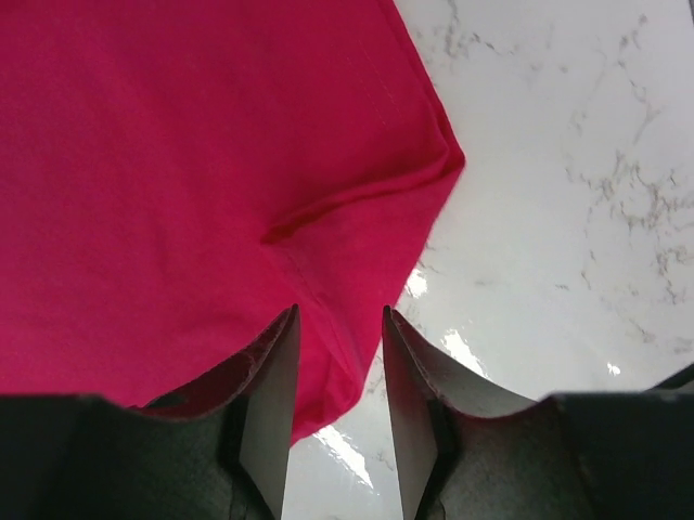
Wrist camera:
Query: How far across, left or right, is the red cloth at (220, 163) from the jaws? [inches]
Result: left 2
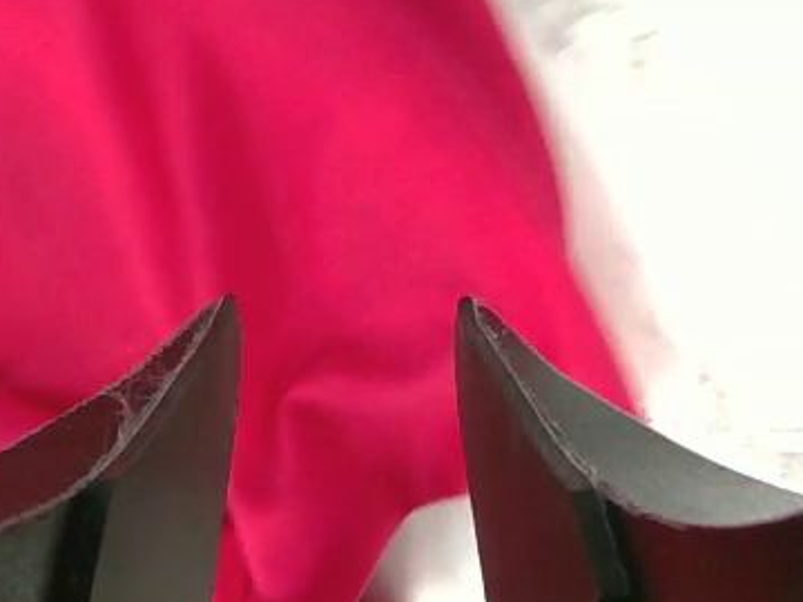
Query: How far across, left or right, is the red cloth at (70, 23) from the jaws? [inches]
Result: left 3
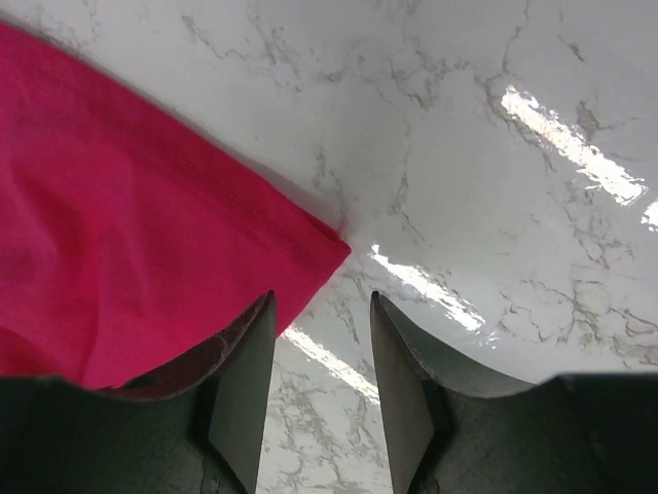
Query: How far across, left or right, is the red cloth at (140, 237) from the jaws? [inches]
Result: left 3
